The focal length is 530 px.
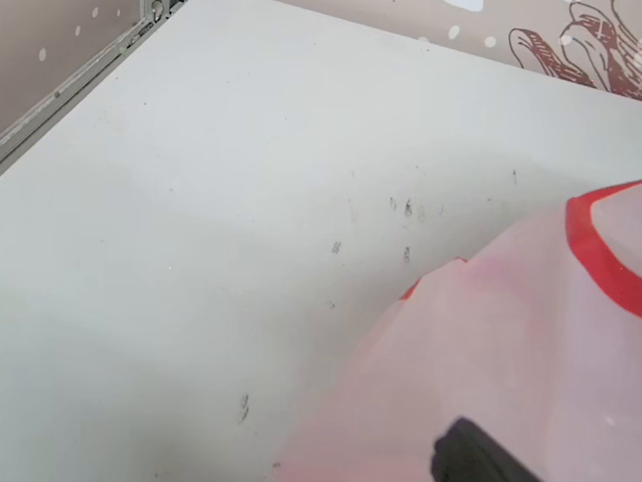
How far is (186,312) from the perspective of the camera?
273 mm

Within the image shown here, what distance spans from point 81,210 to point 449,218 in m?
0.227

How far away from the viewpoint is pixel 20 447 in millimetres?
213

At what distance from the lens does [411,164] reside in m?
0.390

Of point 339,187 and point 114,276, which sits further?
point 339,187

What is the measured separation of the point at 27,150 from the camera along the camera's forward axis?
1.032 ft

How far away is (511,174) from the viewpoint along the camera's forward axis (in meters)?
0.405

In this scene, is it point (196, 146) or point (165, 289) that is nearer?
point (165, 289)

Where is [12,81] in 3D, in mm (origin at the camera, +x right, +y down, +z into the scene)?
(-243, -116, 366)

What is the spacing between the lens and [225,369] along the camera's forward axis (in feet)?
0.855

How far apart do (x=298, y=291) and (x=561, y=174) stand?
221 millimetres

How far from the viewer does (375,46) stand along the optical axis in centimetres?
48.5

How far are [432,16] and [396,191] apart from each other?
0.223 meters

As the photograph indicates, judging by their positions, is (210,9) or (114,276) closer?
(114,276)

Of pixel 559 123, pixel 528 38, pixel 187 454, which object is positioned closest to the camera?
pixel 187 454

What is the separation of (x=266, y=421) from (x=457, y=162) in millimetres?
229

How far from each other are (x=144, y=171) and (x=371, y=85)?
209 millimetres

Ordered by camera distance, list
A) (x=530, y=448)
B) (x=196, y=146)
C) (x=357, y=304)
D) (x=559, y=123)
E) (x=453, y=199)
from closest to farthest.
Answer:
1. (x=530, y=448)
2. (x=357, y=304)
3. (x=196, y=146)
4. (x=453, y=199)
5. (x=559, y=123)

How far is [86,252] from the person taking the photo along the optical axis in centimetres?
27.7

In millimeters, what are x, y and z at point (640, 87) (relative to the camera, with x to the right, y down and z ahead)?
(258, -127, 519)

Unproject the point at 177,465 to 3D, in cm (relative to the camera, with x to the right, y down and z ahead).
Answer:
(-6.1, 8.6, 22.9)

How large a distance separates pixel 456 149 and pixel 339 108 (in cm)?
8.5

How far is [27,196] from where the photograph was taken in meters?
0.289
